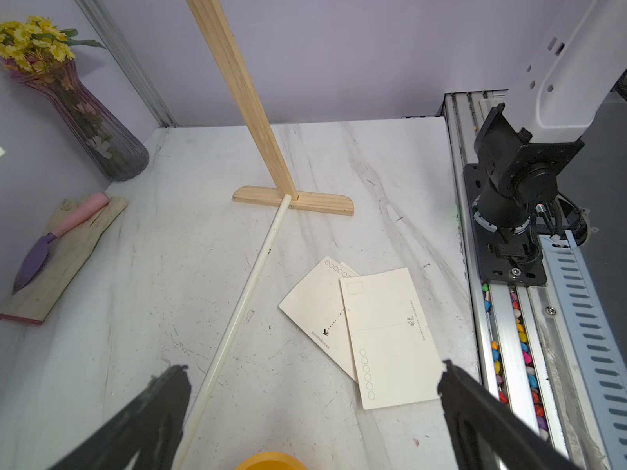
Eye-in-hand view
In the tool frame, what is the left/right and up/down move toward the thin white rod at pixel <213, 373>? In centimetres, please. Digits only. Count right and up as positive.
(-12.3, -19.1)
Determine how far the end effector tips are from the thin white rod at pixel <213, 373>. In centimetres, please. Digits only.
27.0
